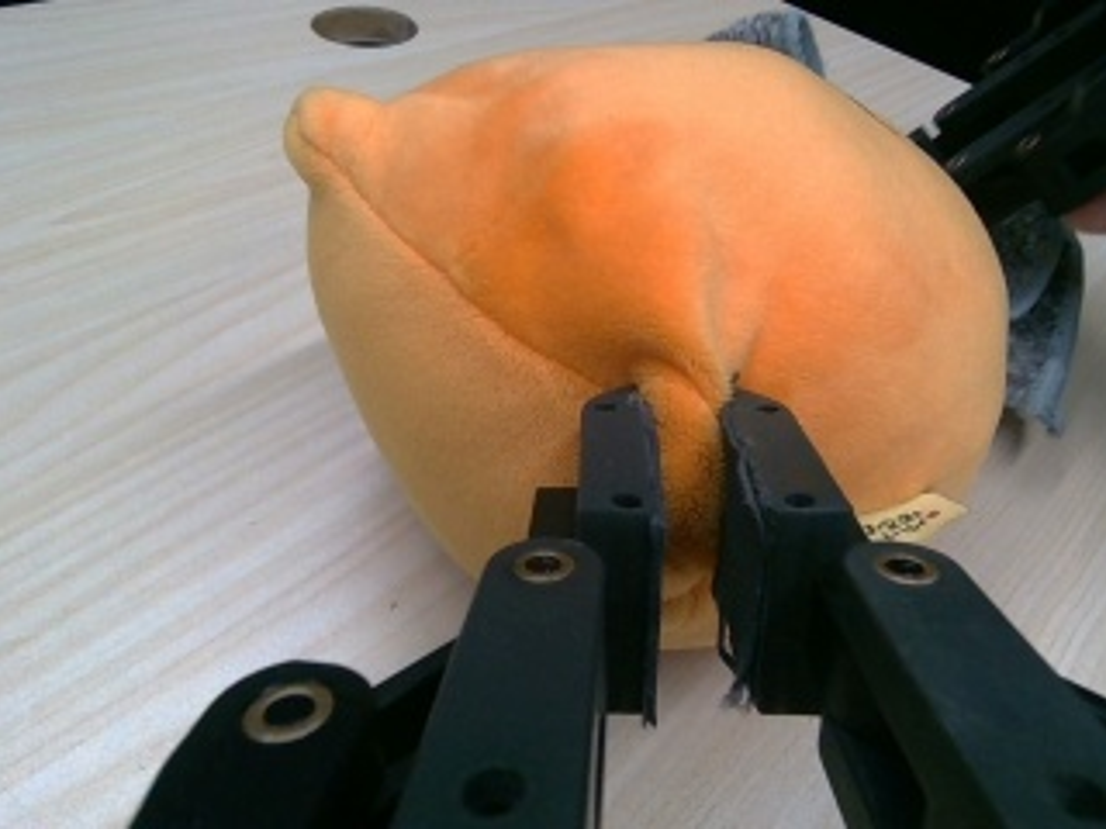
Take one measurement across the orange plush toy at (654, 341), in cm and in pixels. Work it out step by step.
True size ~ 11.0 cm
Edges: (353, 396), (999, 279)
Size in the image = sqrt((999 - 353)**2 + (396 - 279)**2) = 657 px
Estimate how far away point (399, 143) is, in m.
0.117
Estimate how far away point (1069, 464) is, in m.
0.226
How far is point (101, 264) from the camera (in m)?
0.223
